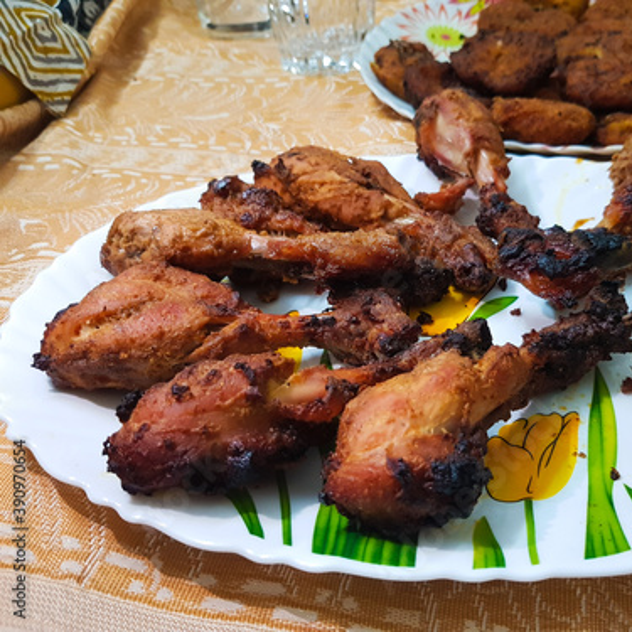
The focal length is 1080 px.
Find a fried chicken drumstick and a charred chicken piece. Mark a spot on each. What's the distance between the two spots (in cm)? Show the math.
Fried chicken drumstick: pixel (199, 327), depth ≈ 35.2 cm
Charred chicken piece: pixel (246, 415), depth ≈ 32.0 cm
Gap in the image plane ≈ 3.3 cm
Depth gap = 35.2 - 32.0 = 3.2 cm
Total distance = √(gap in the image plane² + depth gap²) = √(3.3² + 3.2²) = 4.6 cm
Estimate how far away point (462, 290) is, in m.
0.406
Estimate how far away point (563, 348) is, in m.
0.350
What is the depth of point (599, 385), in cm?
36.4
